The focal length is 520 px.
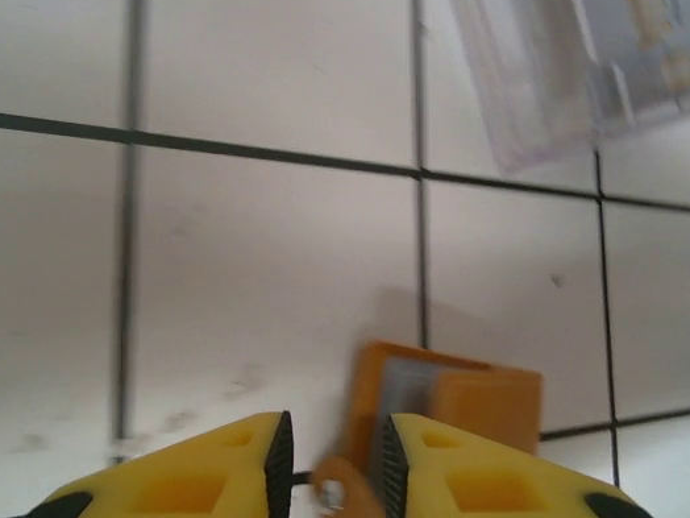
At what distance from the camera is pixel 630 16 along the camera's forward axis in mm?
209

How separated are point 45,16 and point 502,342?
185mm

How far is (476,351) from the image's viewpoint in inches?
7.75

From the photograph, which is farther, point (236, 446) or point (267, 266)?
point (267, 266)

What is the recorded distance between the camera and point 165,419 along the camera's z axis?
14.3 centimetres

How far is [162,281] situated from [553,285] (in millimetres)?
157

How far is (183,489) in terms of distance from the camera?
70mm

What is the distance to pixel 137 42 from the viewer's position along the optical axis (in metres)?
0.147

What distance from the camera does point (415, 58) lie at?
0.194m

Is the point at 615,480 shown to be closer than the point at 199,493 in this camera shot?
No

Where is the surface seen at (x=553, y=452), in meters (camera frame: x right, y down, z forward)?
(0.084, 0.078, 0.212)

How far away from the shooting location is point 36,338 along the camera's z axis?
0.426 ft

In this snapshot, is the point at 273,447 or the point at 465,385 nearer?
the point at 273,447

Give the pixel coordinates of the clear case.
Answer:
(583, 46)

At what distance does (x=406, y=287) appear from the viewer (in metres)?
0.184

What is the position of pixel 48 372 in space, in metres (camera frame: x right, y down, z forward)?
(-0.076, 0.029, 0.131)

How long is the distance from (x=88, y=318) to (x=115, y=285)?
11 mm

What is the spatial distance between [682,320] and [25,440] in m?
0.280
